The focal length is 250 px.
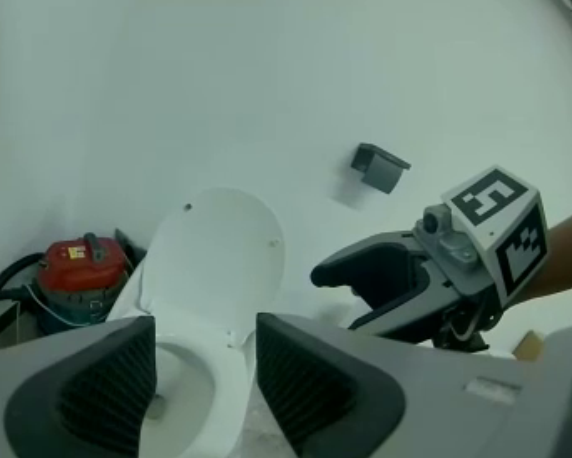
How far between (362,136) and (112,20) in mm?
1045

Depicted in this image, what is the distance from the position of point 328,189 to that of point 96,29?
1.048 m

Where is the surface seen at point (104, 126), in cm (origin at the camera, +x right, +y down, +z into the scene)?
(-69.1, -39.8, 75.5)

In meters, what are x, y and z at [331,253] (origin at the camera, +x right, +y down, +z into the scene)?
(0.196, 0.103, 1.113)

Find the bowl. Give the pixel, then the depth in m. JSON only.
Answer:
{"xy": [186, 395], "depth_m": 0.633}

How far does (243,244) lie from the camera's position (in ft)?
2.190

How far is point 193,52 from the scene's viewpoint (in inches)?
28.58

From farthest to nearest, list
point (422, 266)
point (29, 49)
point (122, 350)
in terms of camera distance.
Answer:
point (29, 49), point (422, 266), point (122, 350)

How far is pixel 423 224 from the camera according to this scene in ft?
0.785

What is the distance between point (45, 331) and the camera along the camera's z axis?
0.596 m

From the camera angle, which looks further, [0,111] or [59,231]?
[59,231]

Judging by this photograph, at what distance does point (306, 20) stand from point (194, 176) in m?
0.723

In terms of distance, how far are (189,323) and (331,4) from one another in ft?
3.857

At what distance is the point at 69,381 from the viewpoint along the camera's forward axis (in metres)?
0.047

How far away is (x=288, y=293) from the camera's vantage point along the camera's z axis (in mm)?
1158

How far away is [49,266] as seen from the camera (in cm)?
54.9

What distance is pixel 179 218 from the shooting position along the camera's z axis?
613 mm

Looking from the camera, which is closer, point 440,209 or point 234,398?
point 440,209
